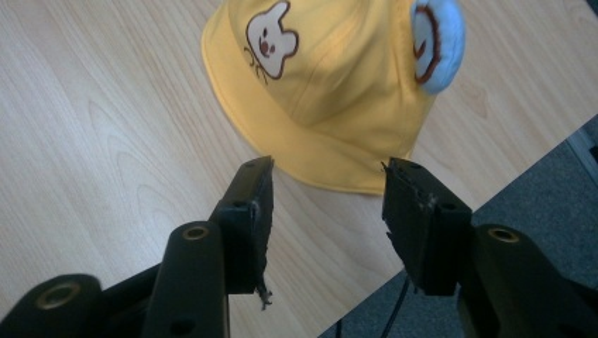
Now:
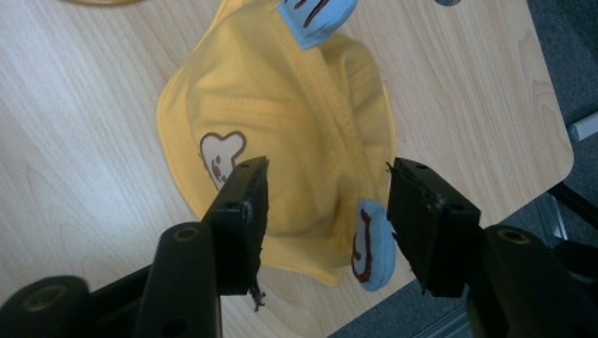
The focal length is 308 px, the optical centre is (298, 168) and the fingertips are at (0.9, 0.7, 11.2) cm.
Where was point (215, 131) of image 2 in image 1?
[259, 11]
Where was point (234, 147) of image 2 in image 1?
[280, 11]
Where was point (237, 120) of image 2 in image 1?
out of view
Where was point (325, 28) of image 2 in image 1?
out of view
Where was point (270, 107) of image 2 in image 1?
out of view
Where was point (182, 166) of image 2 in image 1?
[228, 88]
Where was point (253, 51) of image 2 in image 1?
out of view
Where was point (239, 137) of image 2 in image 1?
[284, 3]
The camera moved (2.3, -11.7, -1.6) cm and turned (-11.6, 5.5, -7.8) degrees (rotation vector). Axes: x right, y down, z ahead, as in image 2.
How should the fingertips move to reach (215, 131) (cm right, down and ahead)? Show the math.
Same point in image 1: (259, 11)
Lens distortion: small
With the camera's turn undone = (259, 11) rotated by (11.6, -5.5, 7.8) degrees = (251, -88)
Disparity in y = -88 - 131 = -219 px
Pixels from centre = -88 - 168 = -256 px
Depth = (focal length × move down - pixels from centre × move ahead) / disparity = (308 × (-11.7) - (-256) × (-1.6)) / (-219) = (-3603.6 - 409.6) / (-219) = -4013.2 / (-219) = 18.3 cm
Right of the camera = (x - centre x) × depth / focal length = (215 - 298) × 18.3 / 308 = -4.9 cm
Down from the camera = (y - centre y) × depth / focal length = (131 - 168) × 18.3 / 308 = -2.2 cm
From the fingertips = (right, down, depth) - fingertips = (-4.9, -2.2, 18.3) - (0.9, 0.7, 11.2) = (-5.8, -2.9, 7.1) cm
Would the fingertips close on that exact spot? no
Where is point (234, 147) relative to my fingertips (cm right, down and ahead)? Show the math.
Same point in image 1: (280, 11)
Lens distortion: small
With the camera's turn undone = (280, 11) rotated by (11.6, -5.5, 7.8) degrees = (275, -83)
Disparity in y = -83 - 147 = -230 px
Pixels from centre = -83 - 168 = -251 px
Depth = (focal length × move down - pixels from centre × move ahead) / disparity = (308 × (-11.7) - (-251) × (-1.6)) / (-230) = (-3603.6 - 401.6) / (-230) = -4005.2 / (-230) = 17.4 cm
Right of the camera = (x - centre x) × depth / focal length = (234 - 298) × 17.4 / 308 = -3.6 cm
Down from the camera = (y - centre y) × depth / focal length = (147 - 168) × 17.4 / 308 = -1.2 cm
From the fingertips = (right, down, depth) - fingertips = (-3.6, -1.2, 17.4) - (0.9, 0.7, 11.2) = (-4.5, -1.9, 6.2) cm
Would the fingertips close on that exact spot? no
